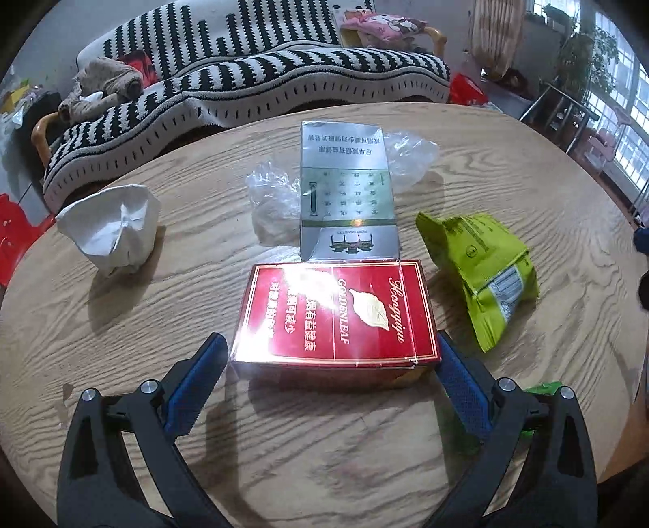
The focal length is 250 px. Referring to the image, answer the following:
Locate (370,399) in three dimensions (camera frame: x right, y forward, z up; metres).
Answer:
(0.022, 0.106, -0.066)

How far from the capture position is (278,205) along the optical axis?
0.159 meters

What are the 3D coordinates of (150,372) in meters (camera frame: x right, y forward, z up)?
(-0.103, 0.110, -0.064)

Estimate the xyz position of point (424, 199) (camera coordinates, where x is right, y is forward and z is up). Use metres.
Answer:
(0.083, 0.193, 0.054)

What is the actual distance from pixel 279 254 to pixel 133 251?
107mm

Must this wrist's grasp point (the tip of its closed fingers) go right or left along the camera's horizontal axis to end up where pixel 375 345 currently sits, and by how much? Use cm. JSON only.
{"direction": "right", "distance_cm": 2.1}

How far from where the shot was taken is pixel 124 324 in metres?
0.127

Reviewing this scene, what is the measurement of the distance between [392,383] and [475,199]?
0.602ft

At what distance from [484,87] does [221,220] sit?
9.245 ft

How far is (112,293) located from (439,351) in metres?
0.219

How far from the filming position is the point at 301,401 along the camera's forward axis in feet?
0.350

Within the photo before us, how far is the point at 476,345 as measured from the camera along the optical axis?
0.119m

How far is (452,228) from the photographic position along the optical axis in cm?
11.7

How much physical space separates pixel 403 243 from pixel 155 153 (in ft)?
2.450

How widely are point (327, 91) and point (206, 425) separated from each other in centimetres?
84.7

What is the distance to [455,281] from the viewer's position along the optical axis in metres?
0.120

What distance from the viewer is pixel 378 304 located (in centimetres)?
10.9

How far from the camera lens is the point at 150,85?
59.9cm

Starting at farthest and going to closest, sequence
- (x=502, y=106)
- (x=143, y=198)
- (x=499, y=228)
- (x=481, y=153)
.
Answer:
(x=502, y=106) > (x=481, y=153) > (x=143, y=198) > (x=499, y=228)

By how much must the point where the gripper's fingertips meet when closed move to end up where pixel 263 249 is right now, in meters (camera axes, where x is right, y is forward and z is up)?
(-0.041, 0.032, 0.044)

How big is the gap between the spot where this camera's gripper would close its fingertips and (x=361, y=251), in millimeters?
47

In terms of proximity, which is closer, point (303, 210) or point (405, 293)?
point (405, 293)

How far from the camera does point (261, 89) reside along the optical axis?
0.581m

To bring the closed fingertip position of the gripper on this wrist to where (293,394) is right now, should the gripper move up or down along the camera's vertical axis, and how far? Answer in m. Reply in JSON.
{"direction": "down", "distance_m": 0.029}

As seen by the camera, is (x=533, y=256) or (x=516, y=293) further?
(x=533, y=256)

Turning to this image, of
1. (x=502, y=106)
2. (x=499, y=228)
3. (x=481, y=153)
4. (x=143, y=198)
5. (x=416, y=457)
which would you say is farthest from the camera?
(x=502, y=106)
